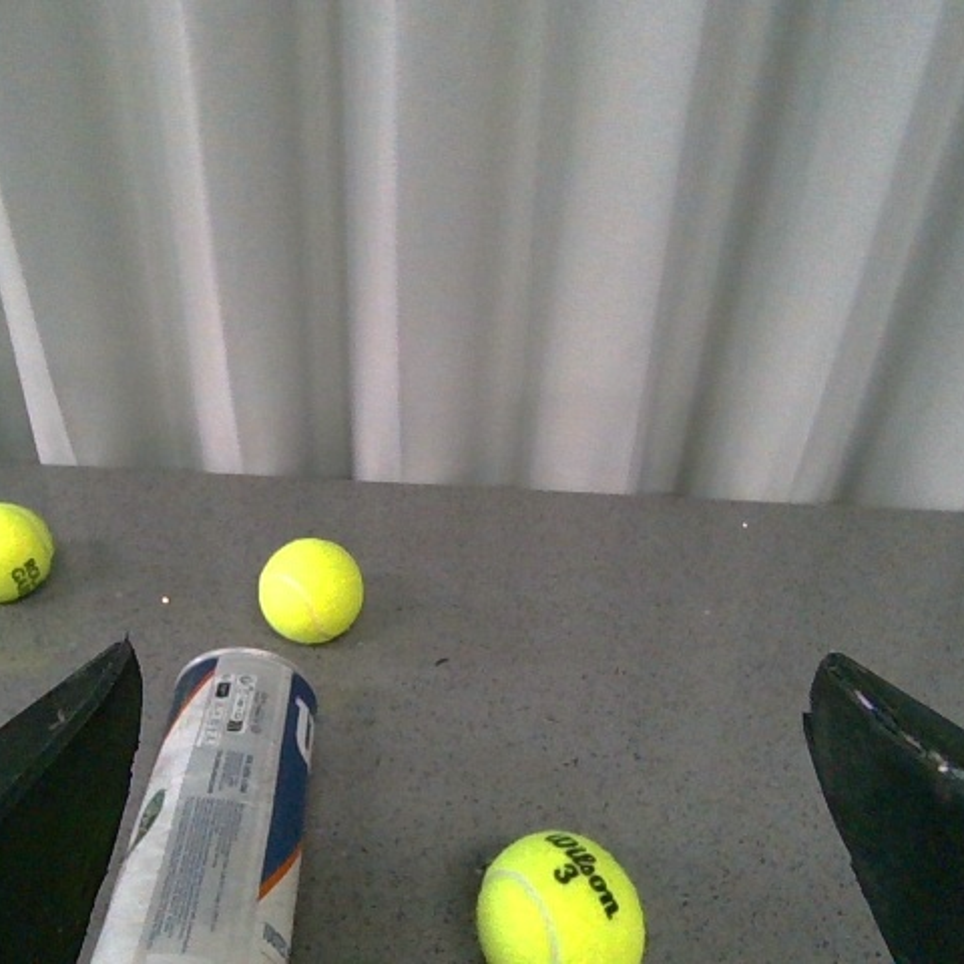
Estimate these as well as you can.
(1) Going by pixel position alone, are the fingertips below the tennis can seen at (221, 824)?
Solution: No.
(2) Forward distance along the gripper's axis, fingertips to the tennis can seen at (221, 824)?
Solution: The tennis can seen at (221, 824) is 14.2 cm ahead.
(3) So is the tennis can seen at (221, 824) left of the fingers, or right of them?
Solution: left
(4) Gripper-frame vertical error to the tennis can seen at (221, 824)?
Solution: In the gripper frame, the vertical correction needed to align with the tennis can seen at (221, 824) is 21.7 cm down.
